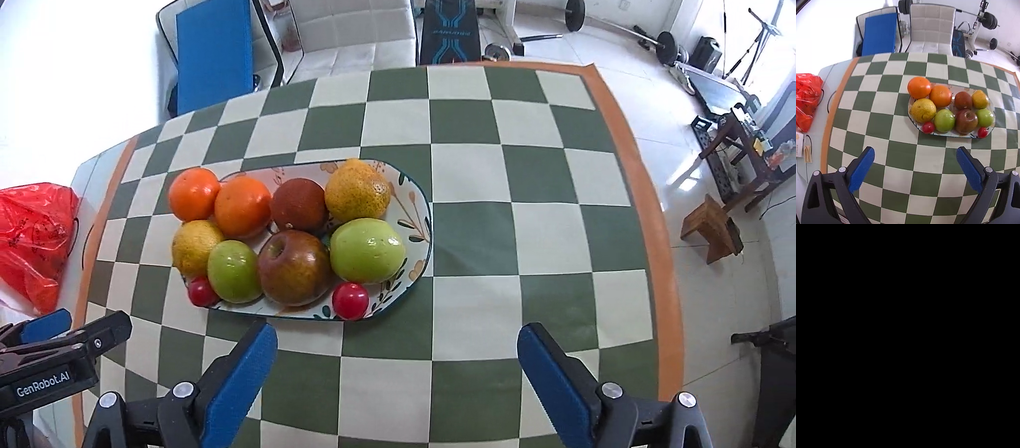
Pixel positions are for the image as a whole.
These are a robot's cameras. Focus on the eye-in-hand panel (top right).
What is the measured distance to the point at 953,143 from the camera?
26.3 cm

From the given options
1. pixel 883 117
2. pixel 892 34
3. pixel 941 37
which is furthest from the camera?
pixel 941 37

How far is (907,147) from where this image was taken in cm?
27.5

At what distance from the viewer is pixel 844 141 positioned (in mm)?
300

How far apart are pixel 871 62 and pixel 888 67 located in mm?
101

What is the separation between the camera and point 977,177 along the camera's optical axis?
58 millimetres

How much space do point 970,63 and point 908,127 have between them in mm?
363

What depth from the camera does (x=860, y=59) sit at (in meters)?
0.427

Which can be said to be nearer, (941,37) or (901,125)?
(901,125)

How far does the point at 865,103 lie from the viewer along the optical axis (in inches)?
13.22

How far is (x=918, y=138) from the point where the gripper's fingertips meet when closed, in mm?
155

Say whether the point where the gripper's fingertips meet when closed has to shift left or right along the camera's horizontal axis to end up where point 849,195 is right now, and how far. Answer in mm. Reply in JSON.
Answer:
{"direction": "left", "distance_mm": 47}

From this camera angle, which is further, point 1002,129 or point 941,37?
point 941,37

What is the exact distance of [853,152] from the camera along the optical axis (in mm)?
285

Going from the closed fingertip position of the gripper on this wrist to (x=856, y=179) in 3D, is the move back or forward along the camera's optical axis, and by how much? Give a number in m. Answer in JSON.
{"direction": "back", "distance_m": 0.060}

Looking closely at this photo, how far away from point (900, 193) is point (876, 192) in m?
0.076

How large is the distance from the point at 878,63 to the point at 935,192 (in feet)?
1.632

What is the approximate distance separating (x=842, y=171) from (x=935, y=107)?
0.235 metres

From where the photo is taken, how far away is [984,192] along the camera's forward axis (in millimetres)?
38

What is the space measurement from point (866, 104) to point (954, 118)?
0.887 feet

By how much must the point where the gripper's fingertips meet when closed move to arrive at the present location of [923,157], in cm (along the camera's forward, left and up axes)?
(13.2, -3.0, -8.1)

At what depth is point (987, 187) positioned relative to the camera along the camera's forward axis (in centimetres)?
4.2

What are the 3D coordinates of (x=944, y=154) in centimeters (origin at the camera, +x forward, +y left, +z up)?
(25.6, -9.8, -11.5)

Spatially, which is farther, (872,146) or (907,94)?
(907,94)

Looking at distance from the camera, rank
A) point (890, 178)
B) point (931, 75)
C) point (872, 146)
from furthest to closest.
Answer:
1. point (931, 75)
2. point (872, 146)
3. point (890, 178)

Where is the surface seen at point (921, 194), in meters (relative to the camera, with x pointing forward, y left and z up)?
(0.224, -0.034, -0.224)

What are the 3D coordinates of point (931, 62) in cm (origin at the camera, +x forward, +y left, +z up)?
(36.8, -8.5, 19.2)
